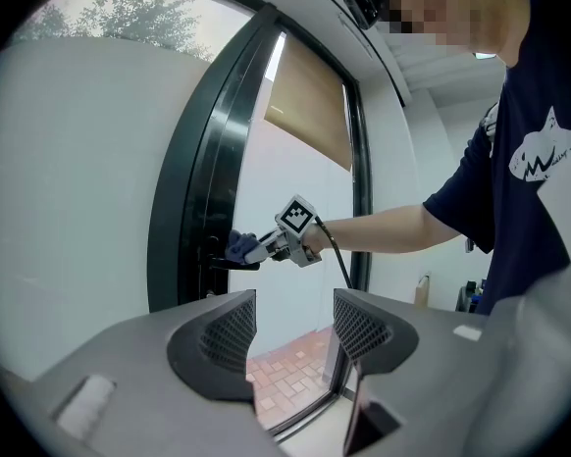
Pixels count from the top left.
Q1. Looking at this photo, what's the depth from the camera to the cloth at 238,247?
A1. about 33.9 centimeters

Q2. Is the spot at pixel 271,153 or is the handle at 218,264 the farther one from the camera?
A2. the spot at pixel 271,153

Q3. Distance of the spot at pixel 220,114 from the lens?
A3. about 31.3 centimeters

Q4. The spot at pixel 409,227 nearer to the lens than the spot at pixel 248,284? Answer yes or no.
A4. yes

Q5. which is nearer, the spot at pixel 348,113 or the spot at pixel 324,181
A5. the spot at pixel 324,181

